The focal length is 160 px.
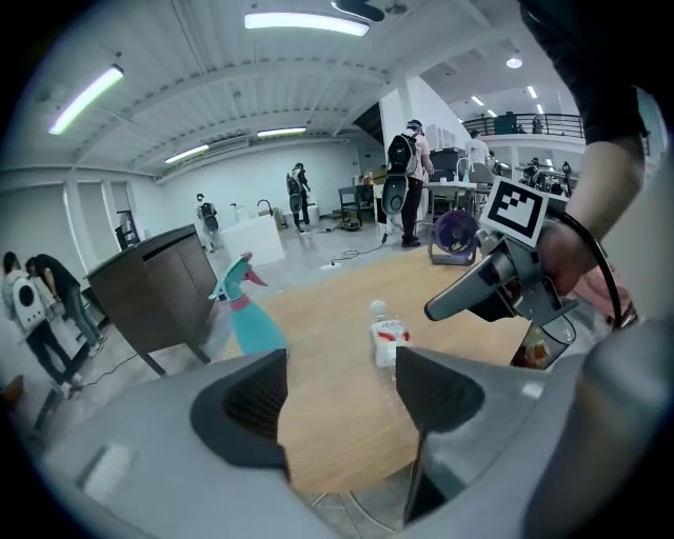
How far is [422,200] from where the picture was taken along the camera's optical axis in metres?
2.240

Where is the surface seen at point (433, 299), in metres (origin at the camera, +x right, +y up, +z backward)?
(0.107, -0.031, -0.163)

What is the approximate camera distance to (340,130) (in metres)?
3.691

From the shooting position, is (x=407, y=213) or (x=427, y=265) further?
(x=407, y=213)

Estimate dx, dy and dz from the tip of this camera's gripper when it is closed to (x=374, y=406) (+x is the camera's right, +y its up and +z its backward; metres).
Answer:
(0.043, -0.138, -0.074)

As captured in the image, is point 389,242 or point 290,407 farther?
point 389,242

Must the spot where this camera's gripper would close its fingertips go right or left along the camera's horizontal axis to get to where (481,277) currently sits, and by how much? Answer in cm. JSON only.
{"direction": "right", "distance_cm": 13.9}

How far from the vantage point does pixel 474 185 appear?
1439 millimetres

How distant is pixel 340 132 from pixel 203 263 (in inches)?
207.02

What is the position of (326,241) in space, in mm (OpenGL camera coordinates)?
(-191, 510, -2595)

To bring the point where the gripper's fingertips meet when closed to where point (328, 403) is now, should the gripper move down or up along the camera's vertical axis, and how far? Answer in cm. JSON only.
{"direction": "down", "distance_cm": 14.2}

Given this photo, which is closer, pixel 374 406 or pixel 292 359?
pixel 374 406

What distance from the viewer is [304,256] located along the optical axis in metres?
2.100

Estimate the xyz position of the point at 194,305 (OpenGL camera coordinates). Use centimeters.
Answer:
(-92.3, -21.5, -80.2)

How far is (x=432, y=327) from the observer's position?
0.292 m

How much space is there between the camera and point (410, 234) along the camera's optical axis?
1861 millimetres

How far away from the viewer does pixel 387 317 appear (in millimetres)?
342

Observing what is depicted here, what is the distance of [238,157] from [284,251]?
149.87 inches

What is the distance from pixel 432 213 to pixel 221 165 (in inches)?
215.00

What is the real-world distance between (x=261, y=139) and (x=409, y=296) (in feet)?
17.732

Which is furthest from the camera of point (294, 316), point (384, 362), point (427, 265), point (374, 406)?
point (427, 265)

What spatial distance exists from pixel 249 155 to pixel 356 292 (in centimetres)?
543.3

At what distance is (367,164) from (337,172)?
45.94 inches

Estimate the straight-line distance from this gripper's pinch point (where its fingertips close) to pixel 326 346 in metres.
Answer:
0.210

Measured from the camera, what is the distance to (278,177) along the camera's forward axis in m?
4.251

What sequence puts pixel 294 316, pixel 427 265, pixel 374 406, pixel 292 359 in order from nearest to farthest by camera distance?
pixel 374 406 → pixel 292 359 → pixel 294 316 → pixel 427 265

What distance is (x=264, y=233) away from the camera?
6.274 feet
